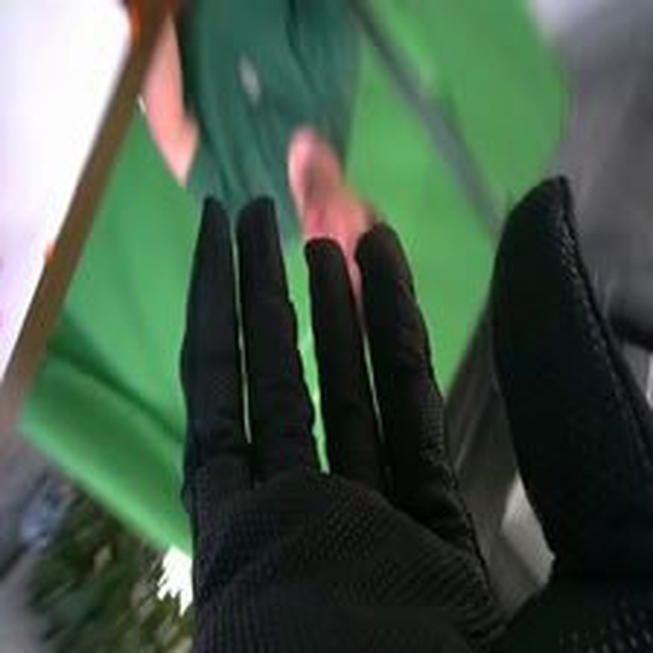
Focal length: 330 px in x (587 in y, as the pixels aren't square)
The distance from the camera to the spot at pixel <179, 499> is 1.39 metres.
From the viewpoint of this photo, the spot at pixel <33, 619> is 2.43 metres away.
From the look of it, the spot at pixel <534, 103> is 1.34 metres from the camera.
For the spot at pixel <30, 74> versus the spot at pixel <83, 622>, the deeper object is the spot at pixel <83, 622>.
The depth of the spot at pixel <155, 601> is 2.61 metres.
distance from the spot at pixel <83, 622> to the spot at pixel <179, 499> is roughly 1.87 metres
From the spot at pixel <33, 619> to the spot at pixel <155, 601> it is 0.83 metres.
